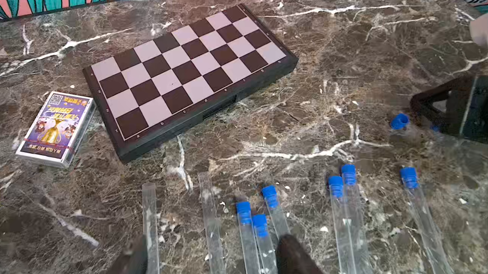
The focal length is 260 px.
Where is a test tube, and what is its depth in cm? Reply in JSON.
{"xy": [421, 210], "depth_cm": 29.4}
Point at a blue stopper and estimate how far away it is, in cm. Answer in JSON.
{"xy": [401, 121], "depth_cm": 34.5}
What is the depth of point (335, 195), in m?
0.298
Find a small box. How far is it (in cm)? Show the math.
Pixel: (55, 132)
Edges: (36, 117), (81, 140)
Size in pixels = √((81 − 36)² + (140 − 117)²) = 51 px
Physical size ≈ 6.6 cm
Depth = focal length × physical size / size in pixels = 260 × 6.6 / 51 = 33.6 cm
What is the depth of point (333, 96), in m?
0.384
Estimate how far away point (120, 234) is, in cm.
27.7
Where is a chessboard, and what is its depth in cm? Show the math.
Pixel: (159, 86)
Edges: (102, 116), (279, 41)
Size in pixels = √((279 − 102)² + (116 − 41)²) = 192 px
Physical size ≈ 27.8 cm
Depth = focal length × physical size / size in pixels = 260 × 27.8 / 192 = 37.6 cm
